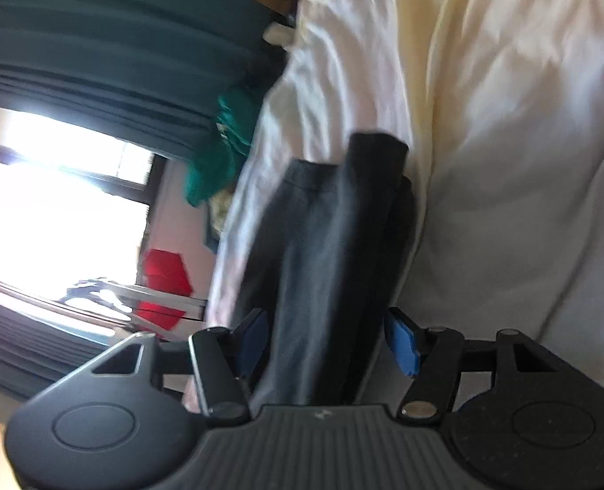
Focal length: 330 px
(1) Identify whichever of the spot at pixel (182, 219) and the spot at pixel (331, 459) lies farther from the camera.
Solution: the spot at pixel (182, 219)
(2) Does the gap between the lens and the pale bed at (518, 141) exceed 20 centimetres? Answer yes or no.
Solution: no
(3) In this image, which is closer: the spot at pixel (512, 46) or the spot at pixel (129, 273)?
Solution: the spot at pixel (512, 46)
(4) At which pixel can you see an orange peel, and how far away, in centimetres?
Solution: not in frame
